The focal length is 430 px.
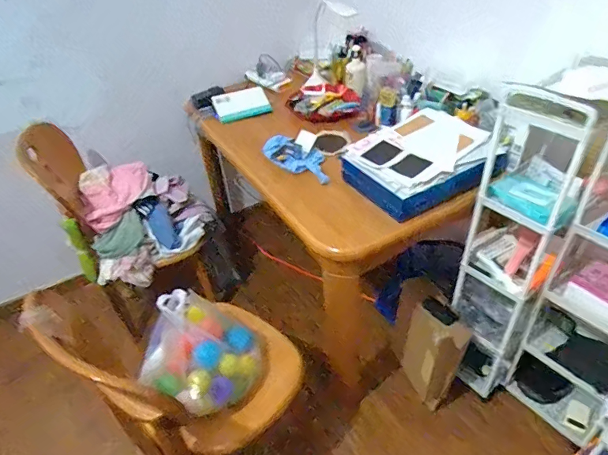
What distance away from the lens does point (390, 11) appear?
168.5cm

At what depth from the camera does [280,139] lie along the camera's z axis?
4.238ft

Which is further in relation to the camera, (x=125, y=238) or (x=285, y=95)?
(x=285, y=95)

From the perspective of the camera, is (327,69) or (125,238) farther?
(327,69)

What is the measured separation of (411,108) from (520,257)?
1.774 feet

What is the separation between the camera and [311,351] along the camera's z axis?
154.8 cm

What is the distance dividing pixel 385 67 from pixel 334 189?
21.32 inches

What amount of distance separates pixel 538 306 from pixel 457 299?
225mm

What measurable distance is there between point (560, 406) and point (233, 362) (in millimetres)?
1066

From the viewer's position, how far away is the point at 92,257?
158.5cm

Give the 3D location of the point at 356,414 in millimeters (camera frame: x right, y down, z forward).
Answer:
(180, 646, 1483)

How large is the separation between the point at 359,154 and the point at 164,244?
0.791 m

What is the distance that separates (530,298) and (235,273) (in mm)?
1200

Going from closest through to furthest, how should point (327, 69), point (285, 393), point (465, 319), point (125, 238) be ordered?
point (285, 393) < point (465, 319) < point (125, 238) < point (327, 69)

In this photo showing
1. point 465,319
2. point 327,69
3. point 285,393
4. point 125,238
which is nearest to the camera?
point 285,393

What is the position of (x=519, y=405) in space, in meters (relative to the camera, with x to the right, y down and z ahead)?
(0.704, 0.581, 1.404)

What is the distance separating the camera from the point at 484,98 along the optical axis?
1.223m

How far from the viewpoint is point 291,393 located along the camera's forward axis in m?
1.128

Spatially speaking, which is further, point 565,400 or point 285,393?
point 565,400

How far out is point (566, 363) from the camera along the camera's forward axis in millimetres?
1262

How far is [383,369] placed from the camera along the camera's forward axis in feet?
5.053

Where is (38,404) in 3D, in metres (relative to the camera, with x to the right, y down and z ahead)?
(-1.001, 0.670, 1.622)

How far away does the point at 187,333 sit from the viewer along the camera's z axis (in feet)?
3.444
